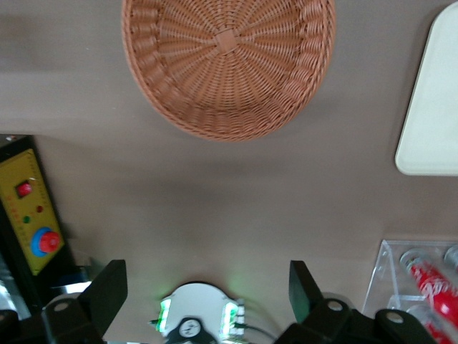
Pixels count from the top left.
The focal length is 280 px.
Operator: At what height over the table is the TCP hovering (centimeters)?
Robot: The drop is 35.8 centimetres.
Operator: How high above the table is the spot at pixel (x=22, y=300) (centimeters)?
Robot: It's 15.7 centimetres up.
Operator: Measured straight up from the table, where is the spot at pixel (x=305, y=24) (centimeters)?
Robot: Its height is 2.3 centimetres.
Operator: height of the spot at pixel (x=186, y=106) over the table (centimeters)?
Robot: It's 2.6 centimetres up.
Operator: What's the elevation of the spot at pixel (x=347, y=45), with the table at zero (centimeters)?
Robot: It's 0.0 centimetres up.
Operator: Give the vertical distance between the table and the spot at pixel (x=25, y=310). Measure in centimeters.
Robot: Its height is 15.6 centimetres.
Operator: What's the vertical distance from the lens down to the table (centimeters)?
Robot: The camera is at 47.9 centimetres.
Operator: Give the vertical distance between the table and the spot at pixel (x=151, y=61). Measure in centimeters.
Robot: It's 3.1 centimetres up.
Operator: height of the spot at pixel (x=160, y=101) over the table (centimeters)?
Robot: Its height is 5.1 centimetres.
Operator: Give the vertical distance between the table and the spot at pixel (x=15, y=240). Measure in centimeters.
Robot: It's 12.9 centimetres up.
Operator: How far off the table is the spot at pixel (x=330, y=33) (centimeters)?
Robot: It's 5.7 centimetres up.
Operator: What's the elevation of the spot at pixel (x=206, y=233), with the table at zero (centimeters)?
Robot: Its height is 0.0 centimetres.
